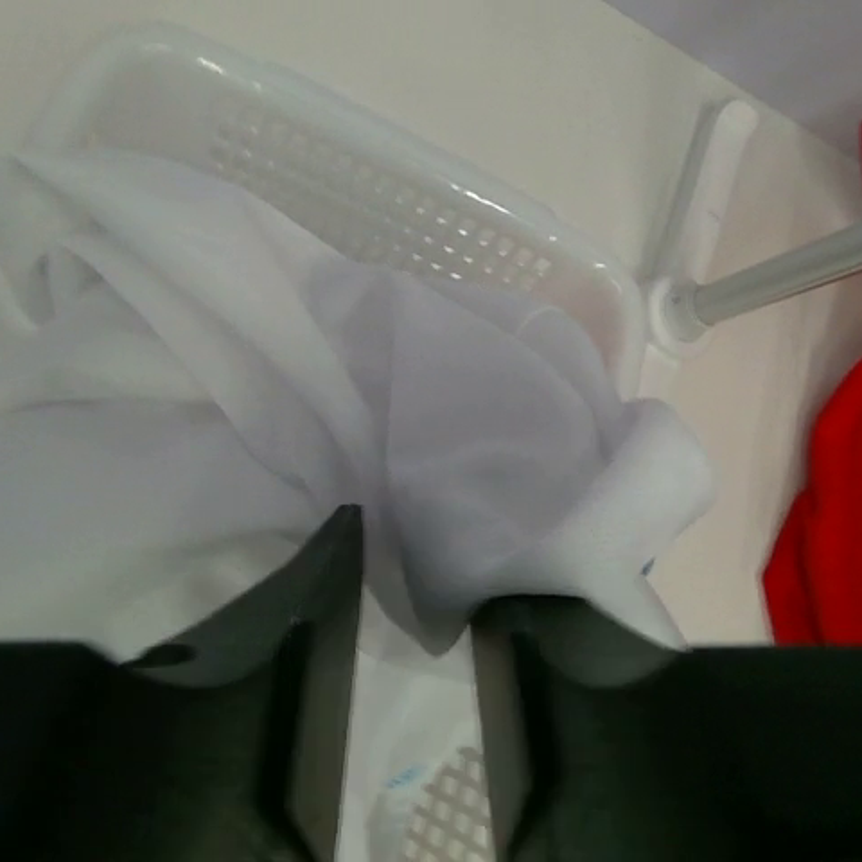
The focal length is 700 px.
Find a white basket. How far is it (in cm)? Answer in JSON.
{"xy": [394, 202], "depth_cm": 32.0}
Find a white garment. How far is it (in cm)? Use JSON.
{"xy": [119, 376], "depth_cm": 18.5}
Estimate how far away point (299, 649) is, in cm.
7.7
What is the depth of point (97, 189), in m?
0.176
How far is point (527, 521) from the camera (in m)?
0.114
